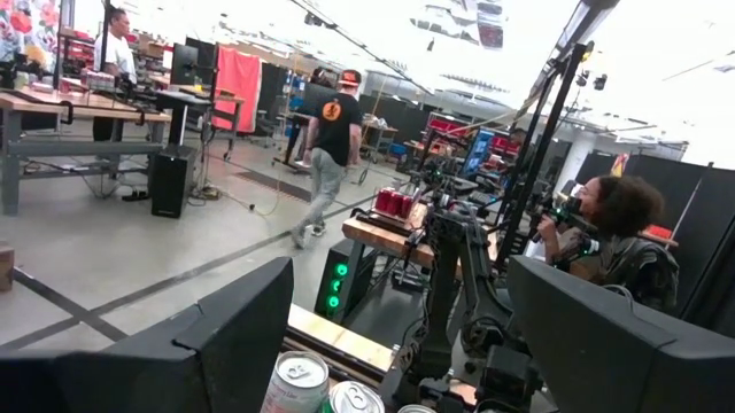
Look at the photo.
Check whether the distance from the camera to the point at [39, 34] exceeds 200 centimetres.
Yes
